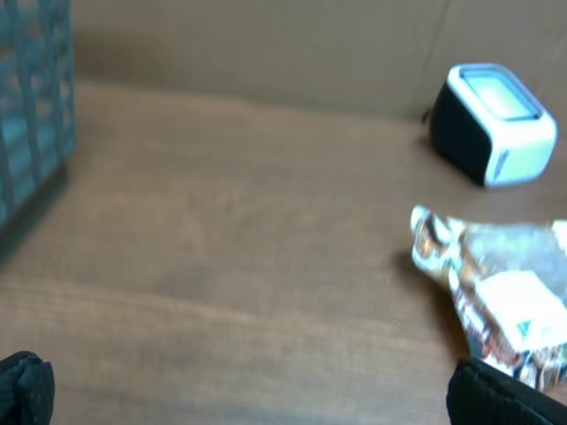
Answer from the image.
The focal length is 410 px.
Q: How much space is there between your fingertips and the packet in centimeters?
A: 26.9 cm
